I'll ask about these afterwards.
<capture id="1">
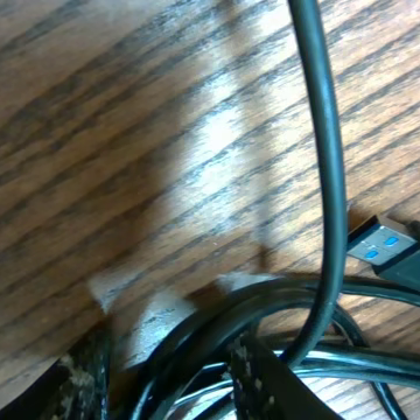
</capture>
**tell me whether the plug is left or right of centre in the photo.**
right

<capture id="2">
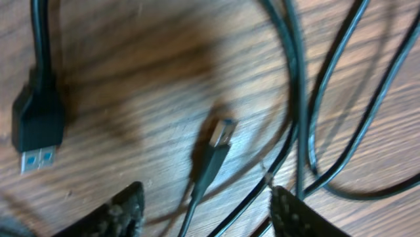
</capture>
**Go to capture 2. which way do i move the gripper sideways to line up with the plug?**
left

